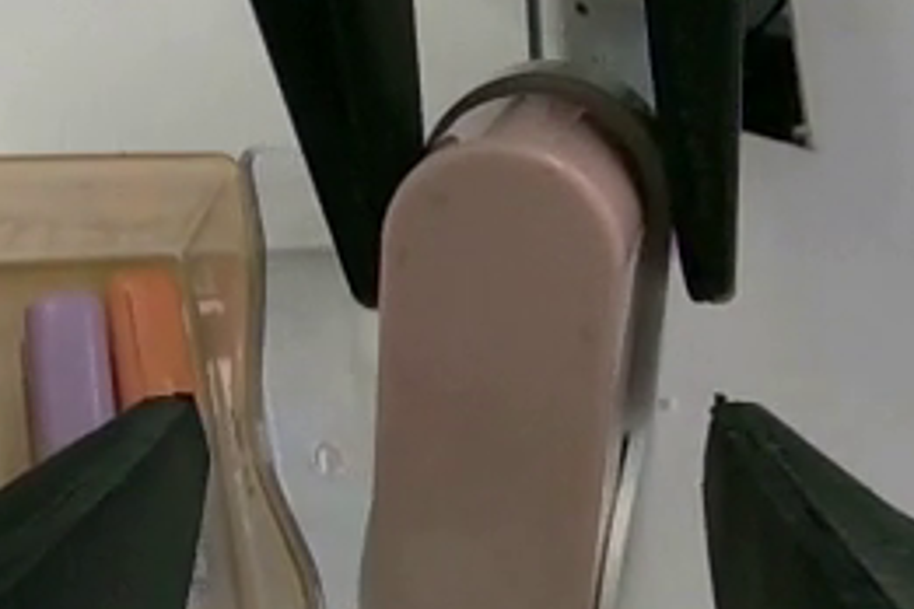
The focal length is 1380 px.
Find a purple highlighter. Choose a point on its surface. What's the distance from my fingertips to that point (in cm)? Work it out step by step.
Where the fingertips would meet: pixel (441, 435), depth: about 14.9 cm
Purple highlighter: pixel (64, 330), depth: about 40.8 cm
Ahead = object depth - fingertip depth = 40.8 - 14.9 = 25.9 cm
Right of the fingertips: about -12.4 cm
Down from the fingertips: about 0.1 cm
Total distance = sqrt(ahead^2 + right^2 + down^2) = sqrt(25.9^2 + (-12.4)^2 + 0.1^2) = 28.7 cm
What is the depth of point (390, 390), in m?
0.128
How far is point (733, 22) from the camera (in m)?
0.116
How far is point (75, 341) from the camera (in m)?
0.409
